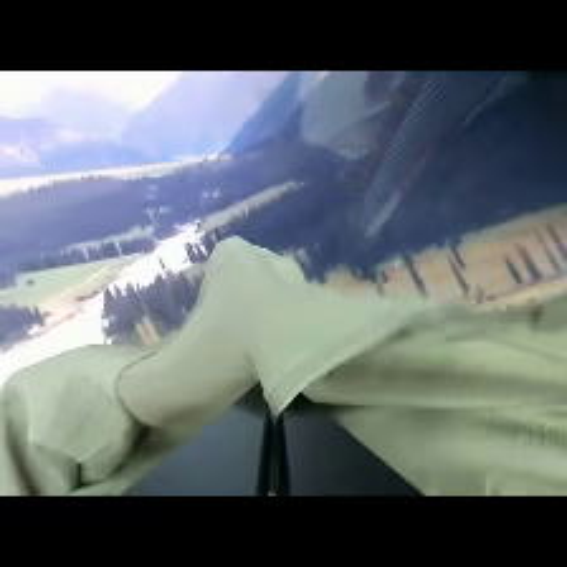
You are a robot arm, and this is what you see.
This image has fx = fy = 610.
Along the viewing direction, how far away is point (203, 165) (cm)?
53.5 cm

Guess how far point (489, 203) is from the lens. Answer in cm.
64.5 cm

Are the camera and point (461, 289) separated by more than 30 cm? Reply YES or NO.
YES

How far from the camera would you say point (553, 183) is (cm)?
69.5 cm

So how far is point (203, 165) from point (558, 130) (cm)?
46.3 cm

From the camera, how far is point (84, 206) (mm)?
484 mm

